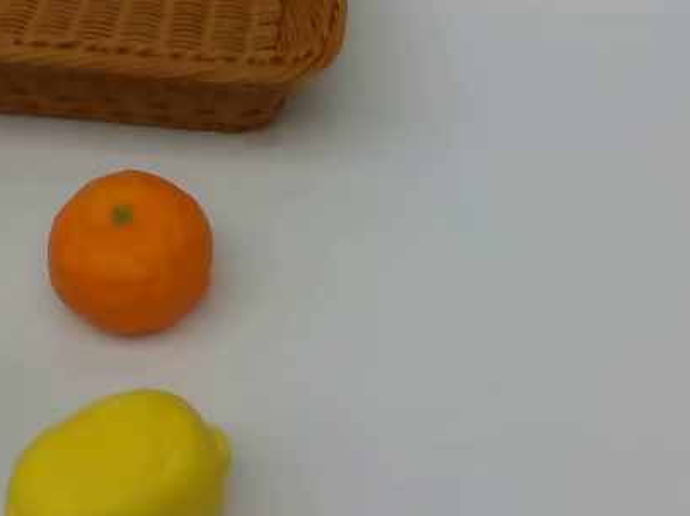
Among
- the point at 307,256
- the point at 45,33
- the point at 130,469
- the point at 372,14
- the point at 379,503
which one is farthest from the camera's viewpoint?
the point at 372,14

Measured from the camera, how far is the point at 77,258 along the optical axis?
1.419 feet

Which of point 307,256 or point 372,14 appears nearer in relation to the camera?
point 307,256

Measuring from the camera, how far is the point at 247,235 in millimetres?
510

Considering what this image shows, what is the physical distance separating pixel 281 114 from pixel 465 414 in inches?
8.46

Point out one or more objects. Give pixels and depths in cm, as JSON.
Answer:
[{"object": "lemon", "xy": [118, 491], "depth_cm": 35.2}]

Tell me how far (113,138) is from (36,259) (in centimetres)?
9.4

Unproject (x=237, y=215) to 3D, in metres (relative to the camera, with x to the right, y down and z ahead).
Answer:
(-0.055, -0.022, 0.520)

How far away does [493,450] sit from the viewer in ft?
1.437

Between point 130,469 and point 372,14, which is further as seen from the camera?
point 372,14

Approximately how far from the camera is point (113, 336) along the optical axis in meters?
0.460

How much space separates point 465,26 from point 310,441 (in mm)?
325

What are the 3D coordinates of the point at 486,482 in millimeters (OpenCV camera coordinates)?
(57, 91, 427)

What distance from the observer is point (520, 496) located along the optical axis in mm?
425

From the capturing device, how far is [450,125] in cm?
58.3

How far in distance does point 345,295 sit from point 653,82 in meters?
0.257

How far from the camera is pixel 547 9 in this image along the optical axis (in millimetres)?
672

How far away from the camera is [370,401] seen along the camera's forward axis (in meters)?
0.449
